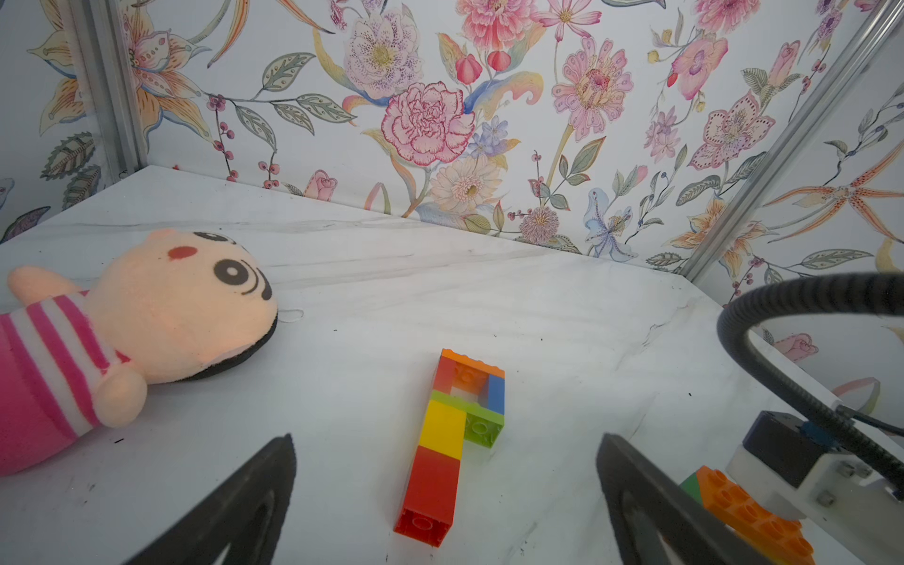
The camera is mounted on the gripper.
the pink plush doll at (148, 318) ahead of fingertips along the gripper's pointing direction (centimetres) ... 9.8
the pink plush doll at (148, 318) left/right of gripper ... left
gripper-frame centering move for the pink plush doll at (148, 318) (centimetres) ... left 18.2; down 2.0
